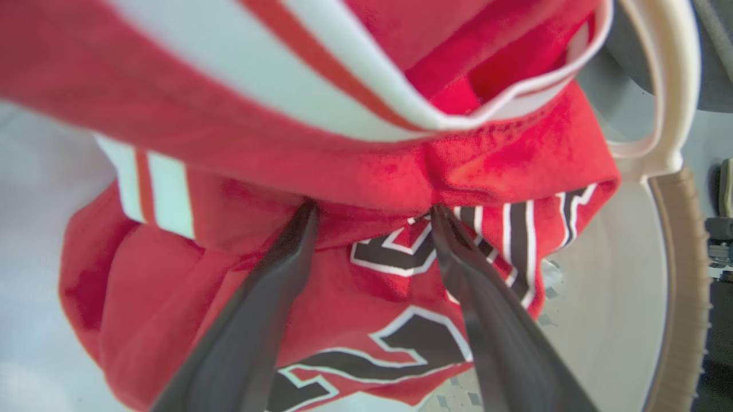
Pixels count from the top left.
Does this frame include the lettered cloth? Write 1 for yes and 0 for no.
1
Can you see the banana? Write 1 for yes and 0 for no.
0
